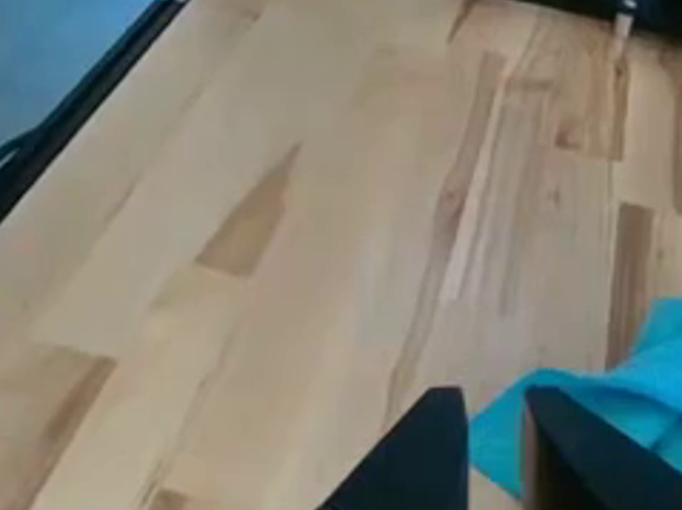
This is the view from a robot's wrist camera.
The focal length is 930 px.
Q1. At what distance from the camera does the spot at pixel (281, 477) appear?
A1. 15.4 inches.

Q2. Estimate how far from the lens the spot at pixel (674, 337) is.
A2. 17.1 inches.

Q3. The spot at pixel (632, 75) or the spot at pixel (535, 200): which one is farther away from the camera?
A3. The spot at pixel (632, 75).

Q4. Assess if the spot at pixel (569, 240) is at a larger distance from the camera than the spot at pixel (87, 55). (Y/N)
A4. N.

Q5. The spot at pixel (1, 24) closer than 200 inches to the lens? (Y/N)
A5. Y.

